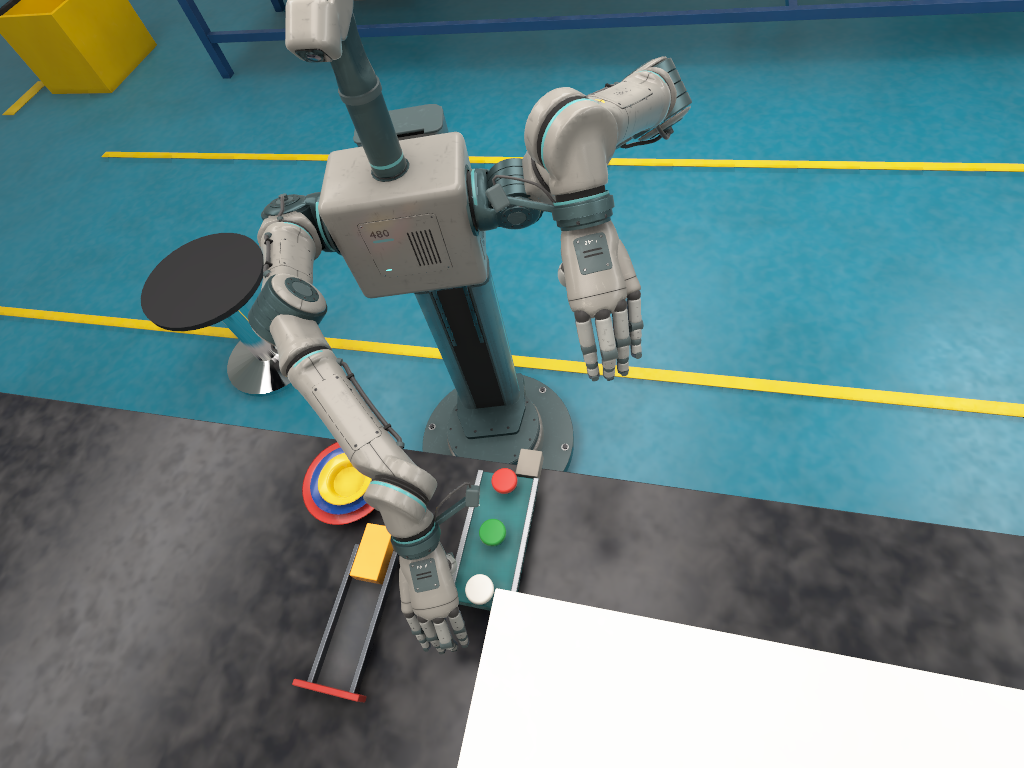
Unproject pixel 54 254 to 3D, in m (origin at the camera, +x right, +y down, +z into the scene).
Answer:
(-2.424, -0.686, 2.979)

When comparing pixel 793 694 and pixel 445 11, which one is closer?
pixel 793 694

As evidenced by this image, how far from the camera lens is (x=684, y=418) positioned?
1971 mm

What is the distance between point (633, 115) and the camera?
2.055ft

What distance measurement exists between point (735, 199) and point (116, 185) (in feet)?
11.056

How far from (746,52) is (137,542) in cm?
351.4

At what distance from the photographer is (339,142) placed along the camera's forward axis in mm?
3153

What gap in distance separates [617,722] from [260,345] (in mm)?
2090

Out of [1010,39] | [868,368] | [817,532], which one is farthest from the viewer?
[1010,39]

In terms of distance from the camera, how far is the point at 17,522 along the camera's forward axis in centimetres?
111.5

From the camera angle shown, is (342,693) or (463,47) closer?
(342,693)

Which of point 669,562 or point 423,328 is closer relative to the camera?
point 669,562

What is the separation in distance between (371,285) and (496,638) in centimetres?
75.5

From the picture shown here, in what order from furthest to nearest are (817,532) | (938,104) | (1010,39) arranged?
(1010,39), (938,104), (817,532)

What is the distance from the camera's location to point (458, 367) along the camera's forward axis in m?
1.713

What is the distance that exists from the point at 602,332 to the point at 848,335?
184.8 centimetres

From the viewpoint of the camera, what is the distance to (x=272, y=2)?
4092 mm

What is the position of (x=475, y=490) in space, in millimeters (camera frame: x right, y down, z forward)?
(-48, 141, 747)

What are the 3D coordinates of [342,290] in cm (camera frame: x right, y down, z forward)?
(-76.5, -42.2, 253.8)

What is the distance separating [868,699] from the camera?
1.673 ft

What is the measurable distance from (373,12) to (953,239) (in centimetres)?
378.9

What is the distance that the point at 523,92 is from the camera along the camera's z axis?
3.157 m

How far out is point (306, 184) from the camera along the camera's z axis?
299.1 centimetres
